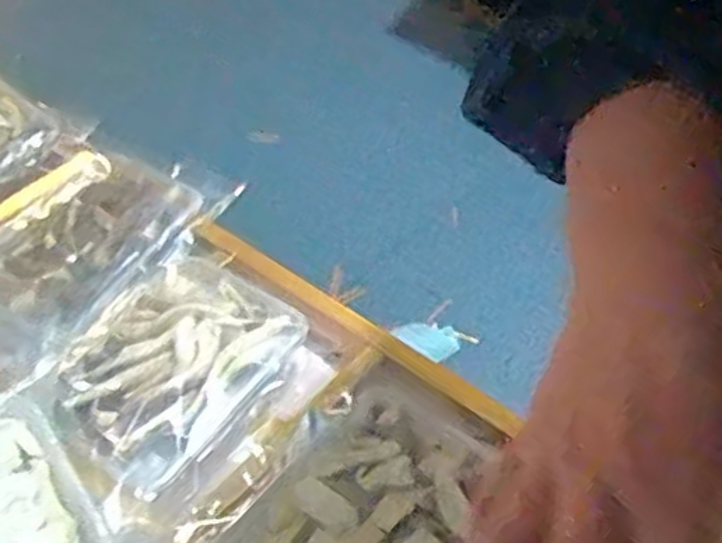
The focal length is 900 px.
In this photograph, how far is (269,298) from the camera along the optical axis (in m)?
0.61

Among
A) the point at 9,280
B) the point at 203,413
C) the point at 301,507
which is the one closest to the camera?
the point at 301,507

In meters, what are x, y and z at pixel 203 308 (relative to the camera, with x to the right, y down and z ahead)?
(-0.102, 0.024, 0.583)

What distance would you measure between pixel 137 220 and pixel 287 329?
0.475 ft

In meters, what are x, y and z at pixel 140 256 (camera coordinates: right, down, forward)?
(-0.154, -0.010, 0.630)

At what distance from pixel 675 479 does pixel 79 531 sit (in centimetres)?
31.7

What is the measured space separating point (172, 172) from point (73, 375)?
19.3 centimetres

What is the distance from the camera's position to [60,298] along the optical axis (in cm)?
61.8

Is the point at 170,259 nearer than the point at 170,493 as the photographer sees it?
No

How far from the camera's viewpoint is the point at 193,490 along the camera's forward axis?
1.685ft

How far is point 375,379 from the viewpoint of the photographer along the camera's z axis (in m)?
0.55

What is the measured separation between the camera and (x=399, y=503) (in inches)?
19.34

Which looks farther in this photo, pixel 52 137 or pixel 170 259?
pixel 52 137

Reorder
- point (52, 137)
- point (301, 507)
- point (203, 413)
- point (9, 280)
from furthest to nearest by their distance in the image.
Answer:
point (52, 137)
point (9, 280)
point (203, 413)
point (301, 507)

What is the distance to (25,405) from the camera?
1.727 feet

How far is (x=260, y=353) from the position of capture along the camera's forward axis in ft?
1.89

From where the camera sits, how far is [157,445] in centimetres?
52.6

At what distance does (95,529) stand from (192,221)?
23.9cm

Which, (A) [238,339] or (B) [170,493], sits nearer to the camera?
(B) [170,493]

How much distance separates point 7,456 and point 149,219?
0.21m

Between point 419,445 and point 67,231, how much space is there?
1.003ft

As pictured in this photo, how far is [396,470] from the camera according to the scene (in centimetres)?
50.6

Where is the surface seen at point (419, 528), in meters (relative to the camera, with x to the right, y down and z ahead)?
(0.031, 0.139, 0.479)
